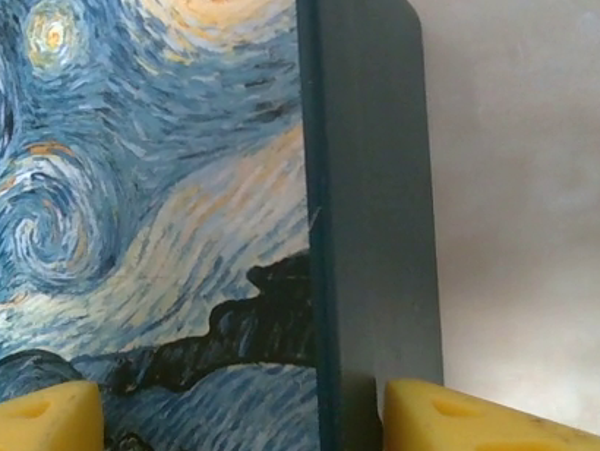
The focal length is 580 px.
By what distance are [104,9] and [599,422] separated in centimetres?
13.0

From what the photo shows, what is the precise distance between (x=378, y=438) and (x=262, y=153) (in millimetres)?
46

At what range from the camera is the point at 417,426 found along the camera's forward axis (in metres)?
0.079

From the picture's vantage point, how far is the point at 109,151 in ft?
0.295

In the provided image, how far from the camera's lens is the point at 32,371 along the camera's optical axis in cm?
9.9

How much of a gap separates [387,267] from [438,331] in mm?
48

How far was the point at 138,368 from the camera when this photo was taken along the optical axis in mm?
88

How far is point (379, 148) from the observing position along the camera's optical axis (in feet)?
0.330

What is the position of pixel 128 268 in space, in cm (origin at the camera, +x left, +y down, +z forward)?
(2.7, 0.7, 8.9)

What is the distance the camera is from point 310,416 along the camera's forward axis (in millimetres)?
76

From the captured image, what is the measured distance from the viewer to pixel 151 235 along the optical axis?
8.7cm

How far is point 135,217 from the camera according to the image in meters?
0.088

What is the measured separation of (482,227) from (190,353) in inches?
3.28

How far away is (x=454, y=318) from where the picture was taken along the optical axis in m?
0.144

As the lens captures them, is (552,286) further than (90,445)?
Yes

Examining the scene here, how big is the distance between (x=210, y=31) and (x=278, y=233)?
31 mm

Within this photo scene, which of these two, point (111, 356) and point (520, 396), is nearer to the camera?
point (111, 356)

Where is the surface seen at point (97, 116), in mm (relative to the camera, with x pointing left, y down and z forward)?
(33, -18, 91)

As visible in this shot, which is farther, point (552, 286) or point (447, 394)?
point (552, 286)

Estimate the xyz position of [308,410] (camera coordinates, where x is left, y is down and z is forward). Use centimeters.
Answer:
(-0.1, 2.4, 7.6)
